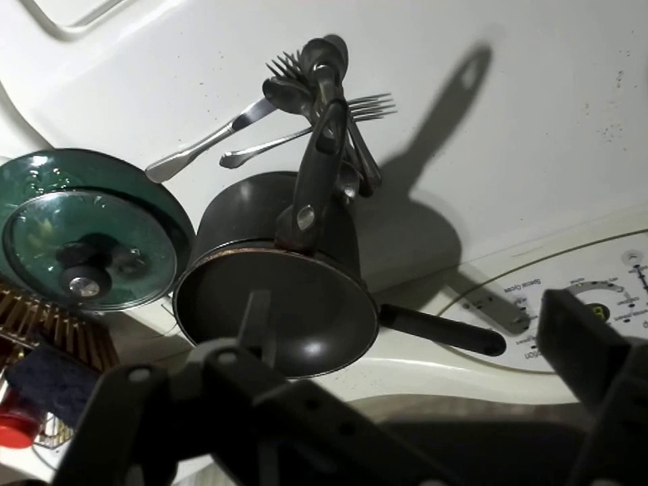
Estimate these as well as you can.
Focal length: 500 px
Which one is more distant from the lens: the spot at pixel (x=68, y=374) or the spot at pixel (x=44, y=22)?

spot at pixel (x=68, y=374)

Tell me which of the pot seen at (x=245, y=203) and the spot at pixel (x=349, y=390) is more distant from the lens.

spot at pixel (x=349, y=390)

what's the gap in depth from the spot at pixel (x=300, y=76) to the spot at pixel (x=176, y=229)
I need it in centimeters. Round it. Number only.

11

depth of the pan seen at (x=286, y=310)
I need it in centimeters. Round it. Number only.

52

Estimate the distance that separates the pot seen at (x=245, y=203) and the pan seen at (x=286, y=310). I need it in centimeters. Round it. Number only.

13

How far off is the spot at pixel (x=300, y=90) from whoever took this picture in centimeters? Round it. Number only.

46

Work out how far the spot at pixel (x=452, y=138) is from the camera's viewpoint. I need it in centimeters. Round it. Number only.

51

Using depth, how far is the spot at pixel (x=452, y=138) from the spot at pixel (x=300, y=90) in centimeters? Round it. Number only.

17

